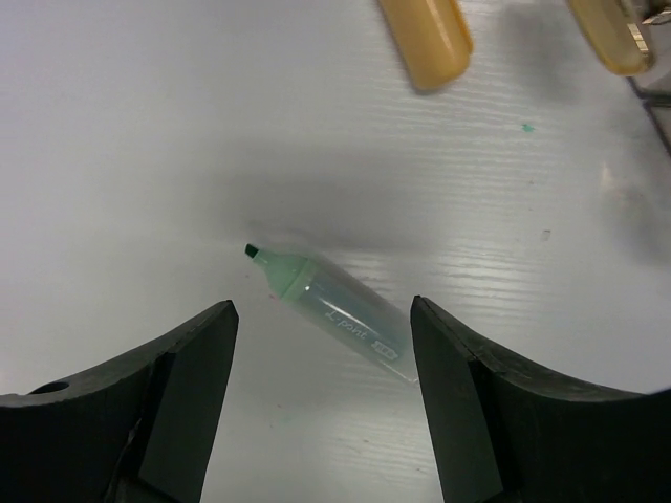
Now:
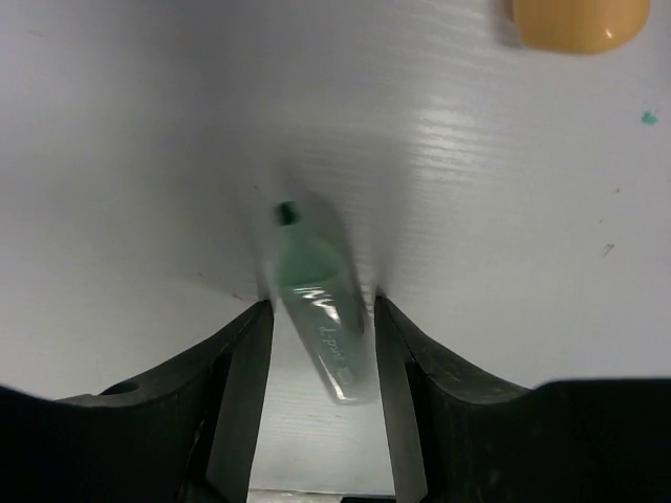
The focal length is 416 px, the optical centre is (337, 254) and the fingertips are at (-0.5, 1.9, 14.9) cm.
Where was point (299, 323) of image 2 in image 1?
[310, 317]
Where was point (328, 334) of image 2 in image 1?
[336, 317]
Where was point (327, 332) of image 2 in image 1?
[334, 315]
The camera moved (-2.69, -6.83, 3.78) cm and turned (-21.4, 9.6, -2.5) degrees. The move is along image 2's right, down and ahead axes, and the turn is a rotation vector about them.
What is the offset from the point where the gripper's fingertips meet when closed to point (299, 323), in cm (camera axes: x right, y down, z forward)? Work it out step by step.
Match in image 1: (310, 317)
Lens distortion: small
With the camera's turn undone = (310, 317) rotated by (21.4, -9.6, 2.5) degrees = (237, 156)
Shift in y = 156 − 323 = -167 px
Pixels from centre = 156 − 254 = -98 px
Depth = (focal length × move down − pixels from centre × move ahead) / shift = (416 × (-6.83) − (-98) × 3.78) / (-167) = (-2841.28 − (-370.44)) / (-167) = -2470.84 / (-167) = 14.8 cm
Right of the camera = (x − centre x) × depth / focal length = (299 − 337) × 14.8 / 416 = -1.4 cm
Down from the camera = (y − centre y) × depth / focal length = (323 − 254) × 14.8 / 416 = 2.5 cm
Offset = (right, down, depth) − fingertips = (-1.4, 2.5, 14.8) − (-0.5, 1.9, 14.9) = (-0.9, 0.6, -0.1) cm
Would the fingertips close on that exact spot? yes
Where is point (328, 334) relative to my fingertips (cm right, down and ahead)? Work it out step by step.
Match in image 1: (336, 317)
Lens distortion: small
With the camera's turn undone = (336, 317) rotated by (21.4, -9.6, 2.5) degrees = (265, 157)
Shift in y = 157 − 334 = -177 px
Pixels from centre = 157 − 254 = -97 px
Depth = (focal length × move down − pixels from centre × move ahead) / shift = (416 × (-6.83) − (-97) × 3.78) / (-177) = (-2841.28 − (-366.66)) / (-177) = -2474.62 / (-177) = 14.0 cm
Right of the camera = (x − centre x) × depth / focal length = (328 − 337) × 14.0 / 416 = -0.3 cm
Down from the camera = (y − centre y) × depth / focal length = (334 − 254) × 14.0 / 416 = 2.7 cm
Offset = (right, down, depth) − fingertips = (-0.3, 2.7, 14.0) − (-0.5, 1.9, 14.9) = (0.2, 0.8, -0.9) cm
Would the fingertips close on that exact spot? yes
